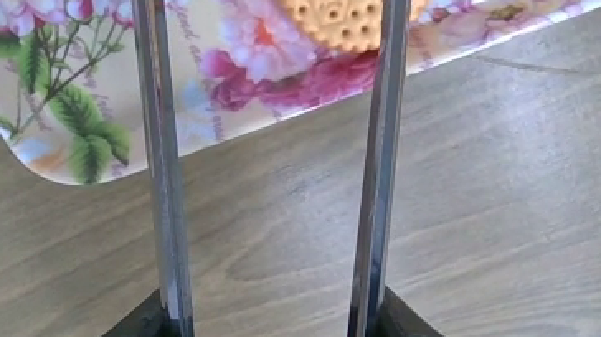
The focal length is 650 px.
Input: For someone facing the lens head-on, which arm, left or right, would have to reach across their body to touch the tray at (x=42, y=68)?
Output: left
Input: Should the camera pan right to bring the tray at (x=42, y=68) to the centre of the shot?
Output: no
